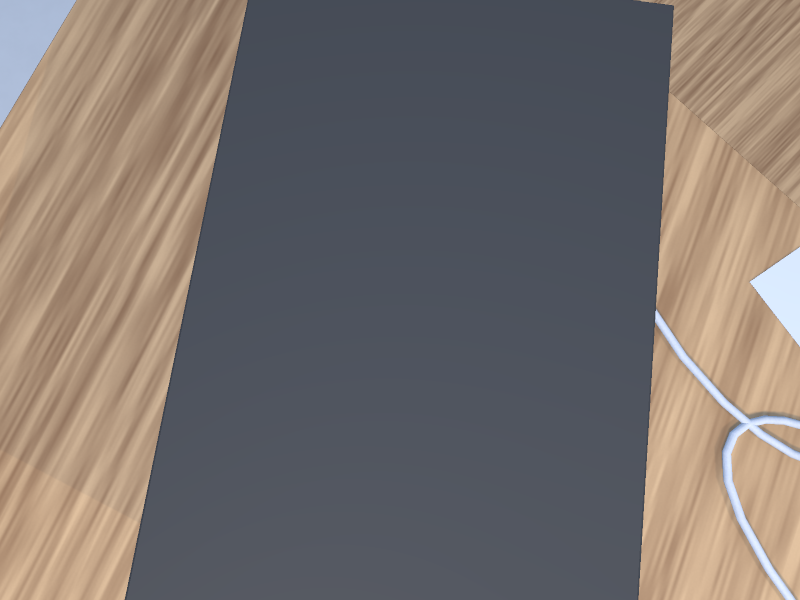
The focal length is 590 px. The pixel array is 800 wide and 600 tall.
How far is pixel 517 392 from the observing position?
0.169 meters

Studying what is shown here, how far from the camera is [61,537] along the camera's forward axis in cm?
23.4

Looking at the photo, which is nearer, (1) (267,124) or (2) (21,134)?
(1) (267,124)

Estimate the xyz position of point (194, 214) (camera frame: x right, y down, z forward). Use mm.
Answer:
(-91, -38, 258)

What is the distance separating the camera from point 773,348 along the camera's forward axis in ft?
0.821

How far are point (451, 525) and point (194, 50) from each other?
237 mm

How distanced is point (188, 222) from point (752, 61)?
270mm

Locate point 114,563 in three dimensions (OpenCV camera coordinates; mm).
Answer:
(-113, 105, 233)

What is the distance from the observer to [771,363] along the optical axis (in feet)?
0.817

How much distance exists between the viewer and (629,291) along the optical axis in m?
0.175

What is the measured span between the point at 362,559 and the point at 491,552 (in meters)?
0.036

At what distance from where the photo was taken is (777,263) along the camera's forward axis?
25.6 centimetres

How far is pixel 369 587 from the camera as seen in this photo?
0.524 feet

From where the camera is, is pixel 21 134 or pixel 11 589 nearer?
pixel 11 589

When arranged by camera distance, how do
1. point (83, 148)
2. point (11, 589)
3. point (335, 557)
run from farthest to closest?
point (83, 148) > point (11, 589) > point (335, 557)

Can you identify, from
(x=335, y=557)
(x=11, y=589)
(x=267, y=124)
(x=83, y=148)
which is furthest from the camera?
(x=83, y=148)

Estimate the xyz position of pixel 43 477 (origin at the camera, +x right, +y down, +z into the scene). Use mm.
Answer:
(-145, 72, 238)

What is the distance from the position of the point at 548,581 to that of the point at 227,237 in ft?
0.440

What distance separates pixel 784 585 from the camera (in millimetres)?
230

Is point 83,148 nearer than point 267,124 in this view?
No

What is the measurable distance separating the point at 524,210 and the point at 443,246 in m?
0.027

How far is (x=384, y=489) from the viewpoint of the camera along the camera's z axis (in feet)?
0.539

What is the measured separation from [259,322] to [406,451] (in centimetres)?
5.7
